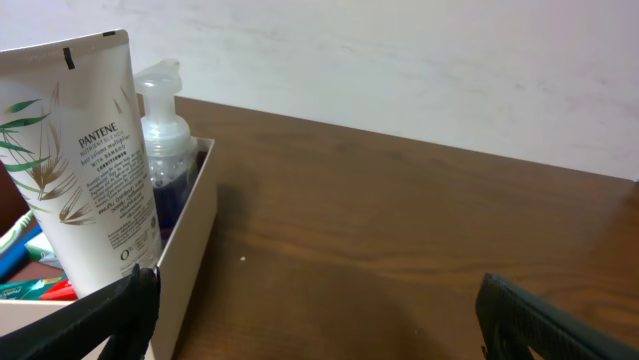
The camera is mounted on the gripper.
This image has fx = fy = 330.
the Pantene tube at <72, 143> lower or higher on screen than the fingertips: higher
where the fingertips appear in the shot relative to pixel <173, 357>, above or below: above
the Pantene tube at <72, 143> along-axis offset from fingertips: 5.9 cm
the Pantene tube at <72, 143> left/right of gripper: left
